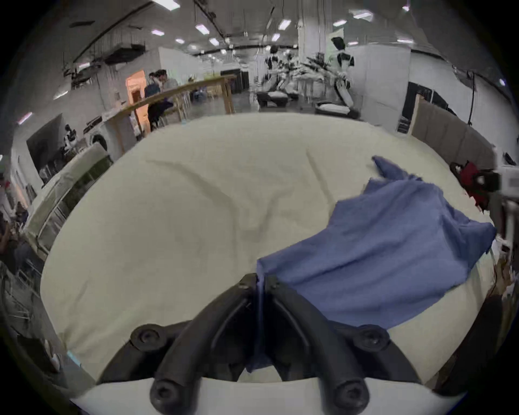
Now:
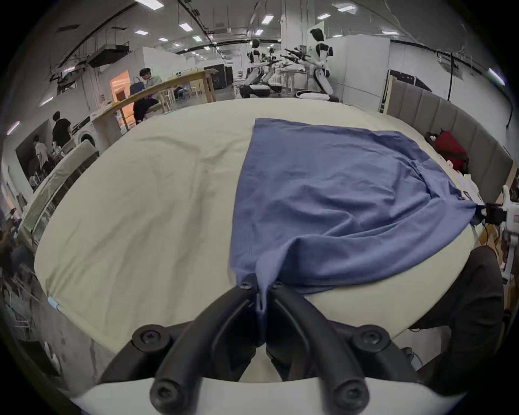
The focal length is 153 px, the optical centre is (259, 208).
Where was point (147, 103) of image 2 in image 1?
[162, 106]
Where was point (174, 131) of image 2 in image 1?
[194, 155]
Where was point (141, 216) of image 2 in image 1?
[170, 304]
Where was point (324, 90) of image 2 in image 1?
[344, 102]
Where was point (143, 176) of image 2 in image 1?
[161, 232]
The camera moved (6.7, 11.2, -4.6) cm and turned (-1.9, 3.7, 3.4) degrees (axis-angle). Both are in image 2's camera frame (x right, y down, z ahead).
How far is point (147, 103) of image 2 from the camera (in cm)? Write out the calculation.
Same point in image 1: (162, 106)
Lens distortion: too large to triangulate
Depth by eye: about 174.6 cm
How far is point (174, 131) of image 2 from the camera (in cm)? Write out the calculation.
Same point in image 1: (194, 155)
Lens distortion: too large to triangulate
Depth by eye: about 45.0 cm
